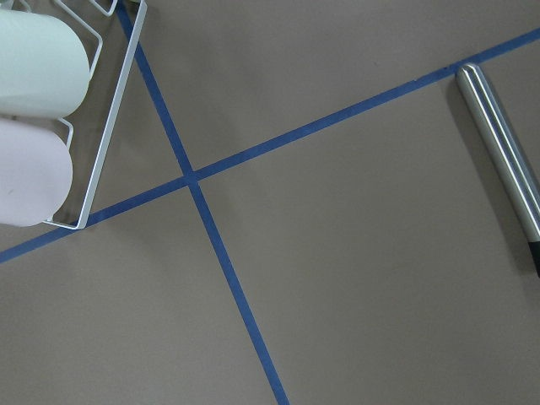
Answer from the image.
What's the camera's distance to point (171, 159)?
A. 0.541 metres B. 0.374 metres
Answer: B
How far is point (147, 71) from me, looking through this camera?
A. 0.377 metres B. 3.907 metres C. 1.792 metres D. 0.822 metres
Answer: A
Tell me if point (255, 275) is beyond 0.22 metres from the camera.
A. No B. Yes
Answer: B
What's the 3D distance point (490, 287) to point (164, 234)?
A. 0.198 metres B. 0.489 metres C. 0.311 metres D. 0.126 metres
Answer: C
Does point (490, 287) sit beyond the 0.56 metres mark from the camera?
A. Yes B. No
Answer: B
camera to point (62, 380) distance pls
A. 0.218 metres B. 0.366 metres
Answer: B
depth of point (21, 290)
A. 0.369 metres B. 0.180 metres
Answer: A
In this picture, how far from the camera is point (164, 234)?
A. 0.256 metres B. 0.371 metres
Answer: B
